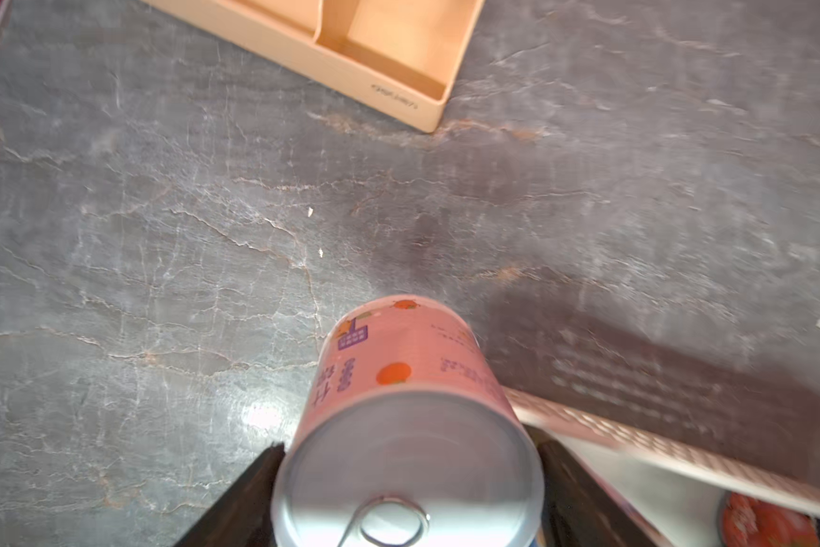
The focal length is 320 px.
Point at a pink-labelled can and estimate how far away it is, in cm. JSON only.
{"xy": [409, 481], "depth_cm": 7.8}
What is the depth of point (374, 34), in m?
0.226
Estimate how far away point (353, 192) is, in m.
0.237
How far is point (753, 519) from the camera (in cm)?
23.8
